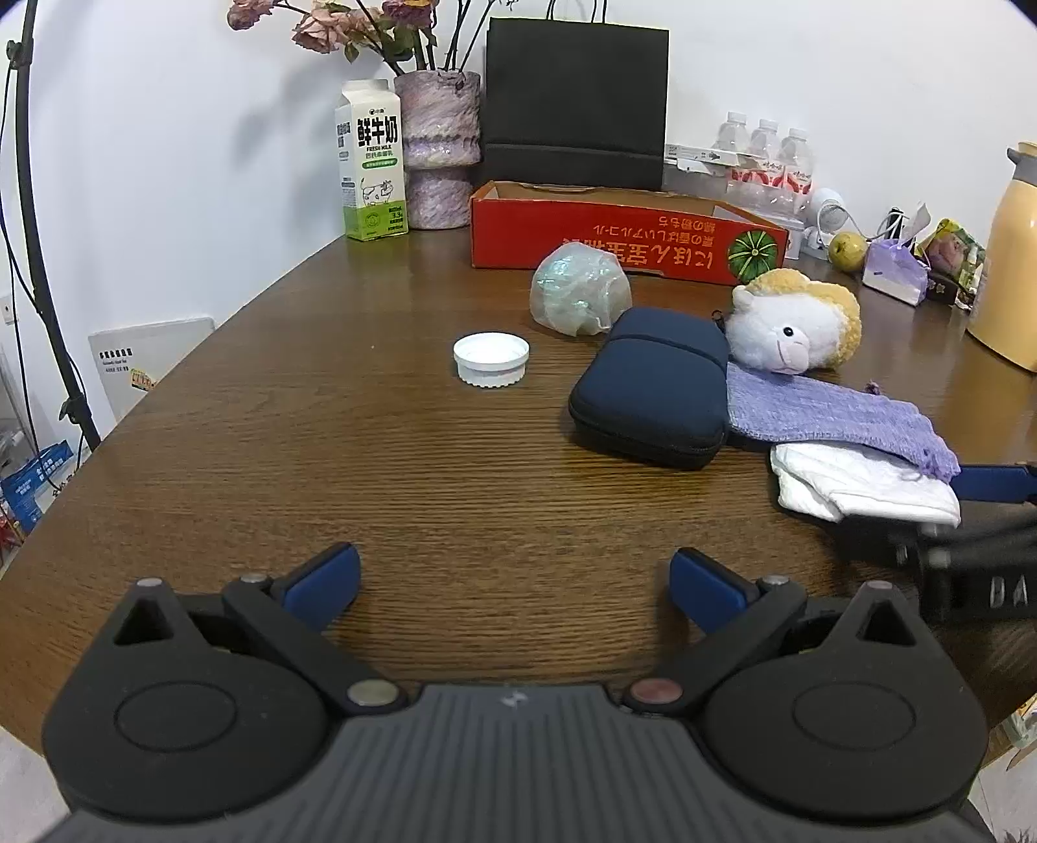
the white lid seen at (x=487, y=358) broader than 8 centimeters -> No.
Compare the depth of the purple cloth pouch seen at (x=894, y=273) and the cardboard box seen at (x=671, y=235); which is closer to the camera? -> Closer: the cardboard box
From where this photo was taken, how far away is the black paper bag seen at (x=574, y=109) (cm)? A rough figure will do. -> Maybe 56 centimeters.
